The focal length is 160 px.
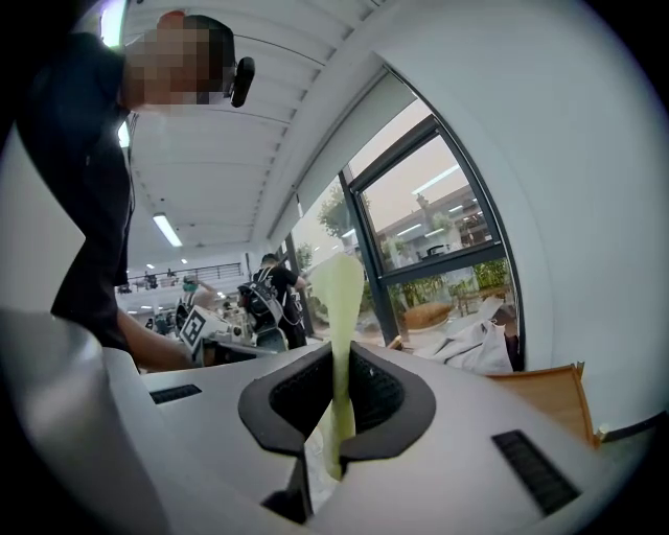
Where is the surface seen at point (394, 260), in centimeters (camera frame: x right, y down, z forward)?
(40.7, -3.8, 115.4)

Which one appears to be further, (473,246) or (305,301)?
(305,301)

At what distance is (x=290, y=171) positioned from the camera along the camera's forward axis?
185.3 cm

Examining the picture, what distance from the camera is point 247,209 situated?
264.0cm

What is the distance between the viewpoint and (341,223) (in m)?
1.55

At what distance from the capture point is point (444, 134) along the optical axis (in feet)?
2.17

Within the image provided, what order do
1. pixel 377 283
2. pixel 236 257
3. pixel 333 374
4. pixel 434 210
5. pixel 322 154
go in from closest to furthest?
pixel 333 374
pixel 434 210
pixel 377 283
pixel 322 154
pixel 236 257

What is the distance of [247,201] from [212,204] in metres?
0.60

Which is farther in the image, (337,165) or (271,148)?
(271,148)

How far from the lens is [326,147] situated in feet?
4.72

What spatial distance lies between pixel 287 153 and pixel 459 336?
238.0 centimetres

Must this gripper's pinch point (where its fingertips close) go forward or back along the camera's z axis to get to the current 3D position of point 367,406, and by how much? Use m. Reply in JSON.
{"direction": "back", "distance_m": 0.029}

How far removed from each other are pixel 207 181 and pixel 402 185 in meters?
2.50

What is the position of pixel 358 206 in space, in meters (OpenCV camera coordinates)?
(0.147, -0.508, 1.293)

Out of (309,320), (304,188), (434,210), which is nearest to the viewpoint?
(434,210)

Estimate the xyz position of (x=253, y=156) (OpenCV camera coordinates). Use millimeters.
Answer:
(-1128, -1419, 1645)

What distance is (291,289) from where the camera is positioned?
4.559 ft

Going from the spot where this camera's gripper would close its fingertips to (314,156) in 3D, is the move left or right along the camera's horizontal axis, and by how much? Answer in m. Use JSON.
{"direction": "left", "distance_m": 0.303}

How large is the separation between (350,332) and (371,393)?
0.126ft

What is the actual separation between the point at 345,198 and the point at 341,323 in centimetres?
141.3

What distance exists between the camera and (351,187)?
1.30m

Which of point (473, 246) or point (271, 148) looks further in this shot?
point (271, 148)

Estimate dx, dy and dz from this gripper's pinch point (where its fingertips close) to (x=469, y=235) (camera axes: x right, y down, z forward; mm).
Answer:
(724, -221, 619)

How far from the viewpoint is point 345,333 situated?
91mm

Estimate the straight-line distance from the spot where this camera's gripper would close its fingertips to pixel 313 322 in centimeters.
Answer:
258.8

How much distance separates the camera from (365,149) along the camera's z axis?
45.69 inches
